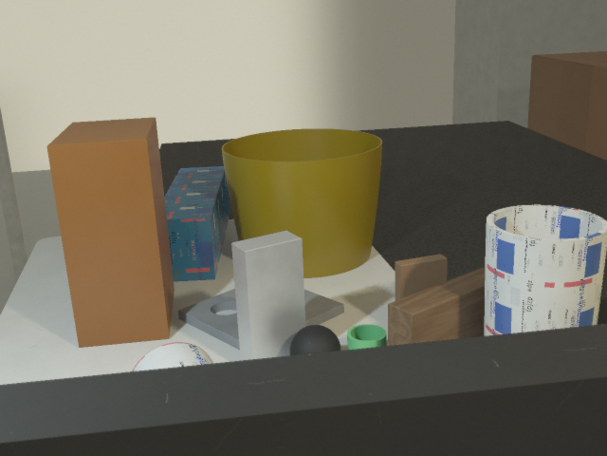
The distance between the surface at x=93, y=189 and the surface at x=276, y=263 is 0.175 metres.
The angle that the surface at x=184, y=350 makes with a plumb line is 74 degrees.
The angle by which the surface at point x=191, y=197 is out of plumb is 90 degrees.
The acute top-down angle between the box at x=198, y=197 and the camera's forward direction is 1 degree.
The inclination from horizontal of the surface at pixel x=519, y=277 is 89 degrees.
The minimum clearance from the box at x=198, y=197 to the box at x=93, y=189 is 0.024 metres.
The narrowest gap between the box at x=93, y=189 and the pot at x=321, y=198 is 0.082 metres.
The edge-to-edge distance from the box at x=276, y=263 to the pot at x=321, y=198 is 0.148 metres.
